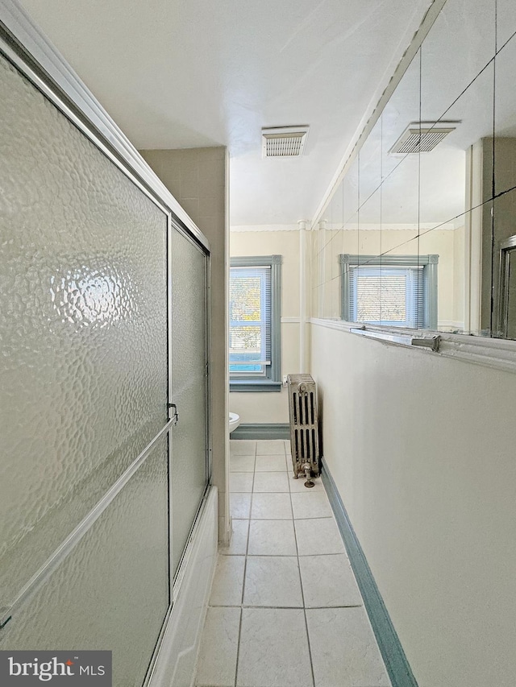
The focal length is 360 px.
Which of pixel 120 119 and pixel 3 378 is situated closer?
pixel 3 378

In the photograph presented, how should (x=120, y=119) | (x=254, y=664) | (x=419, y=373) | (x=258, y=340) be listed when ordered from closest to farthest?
(x=419, y=373)
(x=254, y=664)
(x=120, y=119)
(x=258, y=340)

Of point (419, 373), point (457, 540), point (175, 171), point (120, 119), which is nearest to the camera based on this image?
point (457, 540)

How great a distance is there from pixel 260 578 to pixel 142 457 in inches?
50.3

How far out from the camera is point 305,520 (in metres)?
2.30

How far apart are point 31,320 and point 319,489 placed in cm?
263

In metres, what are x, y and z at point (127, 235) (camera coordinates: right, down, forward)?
(-0.31, -0.26, 0.85)

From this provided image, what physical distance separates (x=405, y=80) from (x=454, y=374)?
1.01m

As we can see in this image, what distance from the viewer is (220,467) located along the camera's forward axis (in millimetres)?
2053

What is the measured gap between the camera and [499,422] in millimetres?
728

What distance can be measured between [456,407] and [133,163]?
995 mm

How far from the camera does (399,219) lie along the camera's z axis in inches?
52.0

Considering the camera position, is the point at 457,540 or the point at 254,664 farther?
the point at 254,664

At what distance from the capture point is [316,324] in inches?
132

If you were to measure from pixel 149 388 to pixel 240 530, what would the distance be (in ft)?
5.16

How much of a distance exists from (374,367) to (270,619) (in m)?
1.19

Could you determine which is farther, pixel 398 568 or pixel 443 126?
pixel 398 568

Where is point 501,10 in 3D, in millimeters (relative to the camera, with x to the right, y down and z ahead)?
(498, -680, 726)

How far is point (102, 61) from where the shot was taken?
4.30 feet

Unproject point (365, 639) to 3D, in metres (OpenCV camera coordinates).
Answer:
(0.44, 1.20, 1.44)

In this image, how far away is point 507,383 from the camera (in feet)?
2.31

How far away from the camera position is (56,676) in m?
0.56

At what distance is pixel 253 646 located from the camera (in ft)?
4.67
